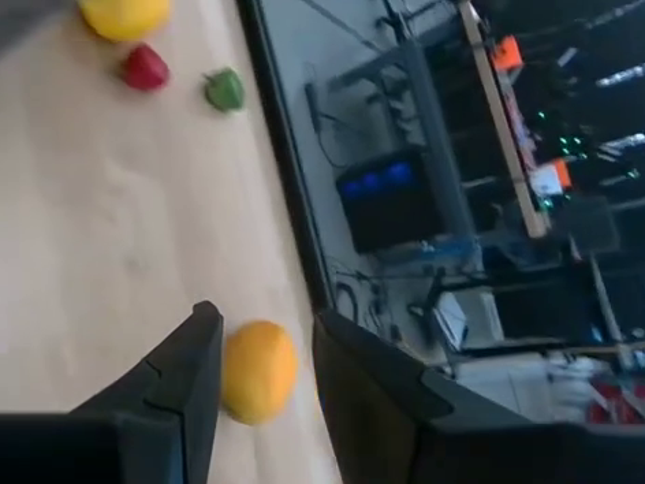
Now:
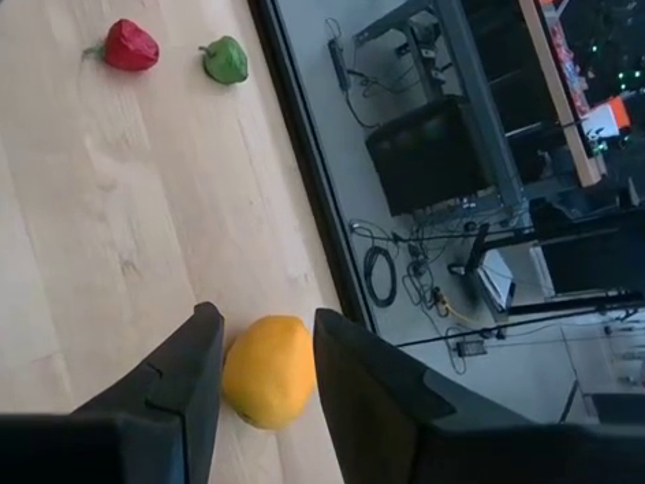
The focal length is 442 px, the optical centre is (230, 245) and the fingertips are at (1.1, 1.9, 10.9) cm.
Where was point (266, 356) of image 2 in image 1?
[252, 354]
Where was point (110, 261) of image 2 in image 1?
[116, 258]
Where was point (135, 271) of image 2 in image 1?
[138, 270]
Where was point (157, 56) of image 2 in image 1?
[167, 79]
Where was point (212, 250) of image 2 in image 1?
[205, 259]
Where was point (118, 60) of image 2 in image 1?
[133, 79]
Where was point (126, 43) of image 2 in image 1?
[141, 63]
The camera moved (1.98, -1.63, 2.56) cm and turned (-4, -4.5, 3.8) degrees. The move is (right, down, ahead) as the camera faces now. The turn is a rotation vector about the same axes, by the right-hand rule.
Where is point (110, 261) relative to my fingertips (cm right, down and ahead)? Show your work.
Same point in image 1: (116, 258)
Lens distortion: small
Without the rotation = (116, 258) rotated by (4, 4.5, -3.8) degrees = (152, 233)
Shift in x = 152 − 110 = 42 px
Pixels from centre = 152 − 230 = -78 px
Depth = (focal length × move right − pixels from centre × move ahead) ÷ shift = (442 × 1.98 − (-78) × 2.56) ÷ 42 = (875.16 − (-199.68)) ÷ 42 = 1074.84 ÷ 42 = 25.6 cm
Right of the camera = (x − centre x) × depth ÷ focal length = (110 − 230) × 25.6 ÷ 442 = -7.0 cm
Down from the camera = (y − centre y) × depth ÷ focal length = (261 − 245) × 25.6 ÷ 442 = 0.9 cm
From the fingertips = (right, down, depth) − fingertips = (-7.0, 0.9, 25.6) − (1.1, 1.9, 10.9) = (-8.1, -1.0, 14.7) cm
Between the fingers? no
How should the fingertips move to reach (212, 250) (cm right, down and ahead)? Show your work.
Same point in image 1: (205, 259)
Lens distortion: small
Without the rotation = (205, 259) rotated by (4, 4.5, -3.8) degrees = (240, 229)
Shift in x = 240 − 212 = 28 px
Pixels from centre = 240 − 230 = 10 px
Depth = (focal length × move right − pixels from centre × move ahead) ÷ shift = (442 × 1.98 − 10 × 2.56) ÷ 28 = (875.16 − 25.6) ÷ 28 = 849.56 ÷ 28 = 30.3 cm
Right of the camera = (x − centre x) × depth ÷ focal length = (212 − 230) × 30.3 ÷ 442 = -1.2 cm
Down from the camera = (y − centre y) × depth ÷ focal length = (250 − 245) × 30.3 ÷ 442 = 0.3 cm
From the fingertips = (right, down, depth) − fingertips = (-1.2, 0.3, 30.3) − (1.1, 1.9, 10.9) = (-2.3, -1.6, 19.4) cm
Between the fingers? no
